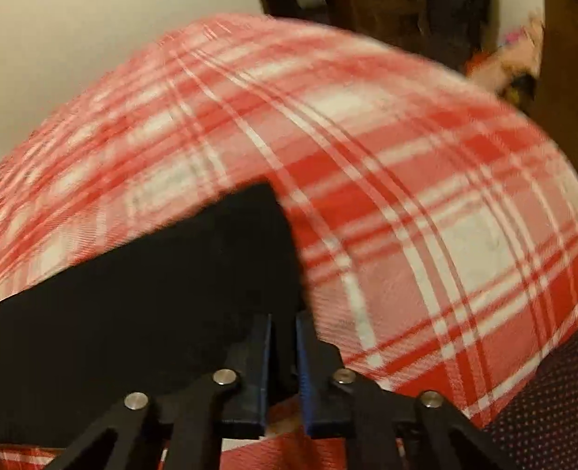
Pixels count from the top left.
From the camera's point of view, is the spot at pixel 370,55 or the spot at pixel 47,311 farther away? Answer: spot at pixel 370,55
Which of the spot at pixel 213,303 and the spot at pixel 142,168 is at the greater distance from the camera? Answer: spot at pixel 142,168
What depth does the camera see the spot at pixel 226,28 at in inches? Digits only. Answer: 25.5
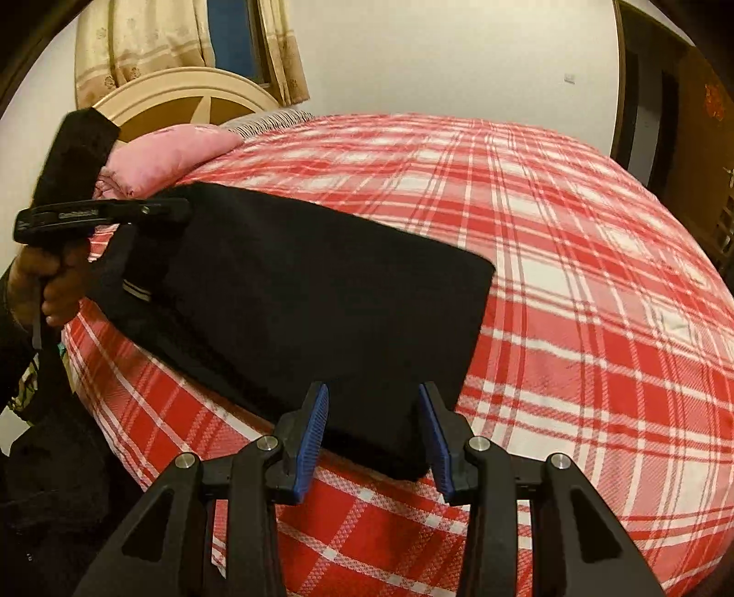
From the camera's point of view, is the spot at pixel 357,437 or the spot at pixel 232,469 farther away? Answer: spot at pixel 357,437
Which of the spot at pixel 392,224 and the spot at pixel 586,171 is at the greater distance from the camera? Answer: spot at pixel 586,171
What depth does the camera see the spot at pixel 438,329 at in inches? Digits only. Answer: 7.1
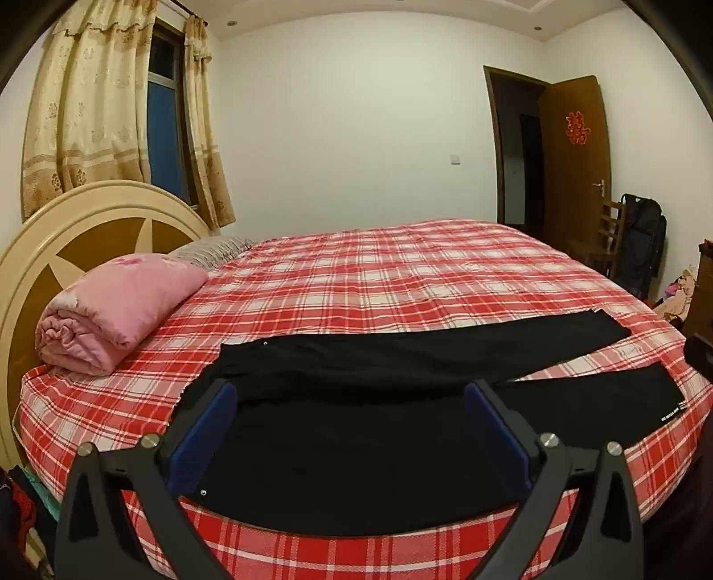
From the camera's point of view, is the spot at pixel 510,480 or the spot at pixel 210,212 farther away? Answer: spot at pixel 210,212
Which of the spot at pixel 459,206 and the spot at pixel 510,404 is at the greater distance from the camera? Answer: spot at pixel 459,206
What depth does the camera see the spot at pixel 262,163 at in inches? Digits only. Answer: 81.8
